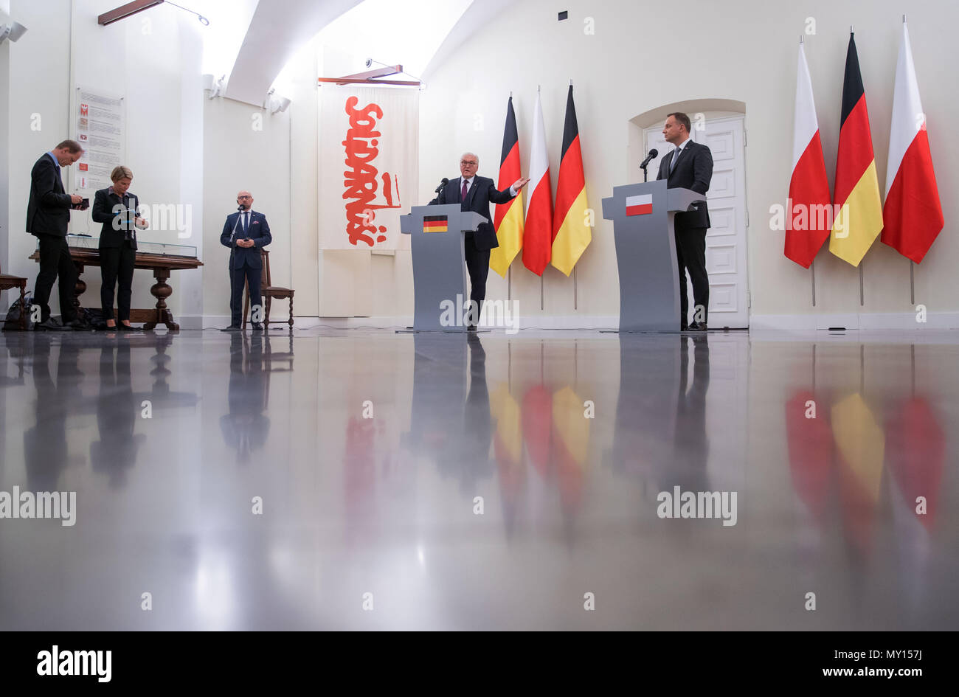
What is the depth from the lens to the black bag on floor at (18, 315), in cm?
483.6
